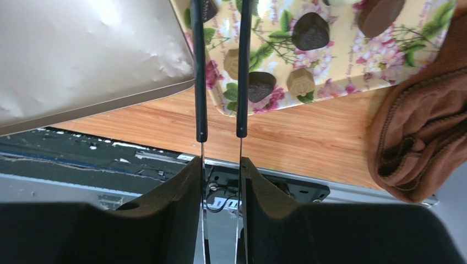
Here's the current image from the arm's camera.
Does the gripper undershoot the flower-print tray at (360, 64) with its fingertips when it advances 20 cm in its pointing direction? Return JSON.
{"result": false}
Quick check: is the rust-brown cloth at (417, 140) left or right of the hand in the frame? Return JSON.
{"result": "right"}
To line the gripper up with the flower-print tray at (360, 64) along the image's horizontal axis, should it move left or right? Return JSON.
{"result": "right"}
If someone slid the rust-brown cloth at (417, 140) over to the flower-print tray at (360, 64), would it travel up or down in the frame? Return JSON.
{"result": "up"}
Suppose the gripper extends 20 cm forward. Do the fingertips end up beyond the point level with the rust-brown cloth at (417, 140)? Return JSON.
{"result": true}
